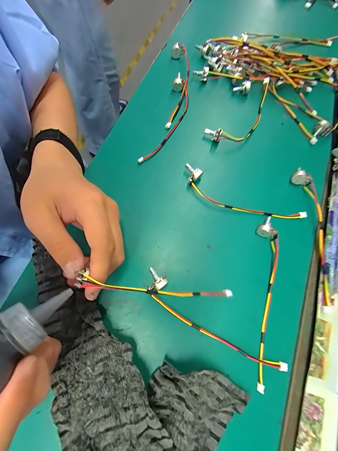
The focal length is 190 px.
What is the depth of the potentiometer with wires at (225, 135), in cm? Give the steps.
Endpoints: (203, 136), (269, 80)
Physical size ≈ 12.4 cm
Apparent size = sqrt((269 - 203)^2 + (136 - 80)^2) = 87 px
Distance from the camera = focal length * physical size / apparent size = 190 * 12.4 / 87 = 27.1 cm
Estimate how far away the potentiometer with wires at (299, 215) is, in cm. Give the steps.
Endpoints: (185, 167), (306, 217)
Physical size ≈ 16.3 cm
Apparent size = sqrt((306 - 185)^2 + (217 - 167)^2) = 131 px
Distance from the camera = focal length * physical size / apparent size = 190 * 16.3 / 131 = 23.6 cm
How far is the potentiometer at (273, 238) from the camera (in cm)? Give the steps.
Endpoints: (262, 224), (263, 394)
Physical size ≈ 18.1 cm
Apparent size = sqrt((263 - 262)^2 + (394 - 224)^2) = 170 px
Distance from the camera = focal length * physical size / apparent size = 190 * 18.1 / 170 = 20.2 cm
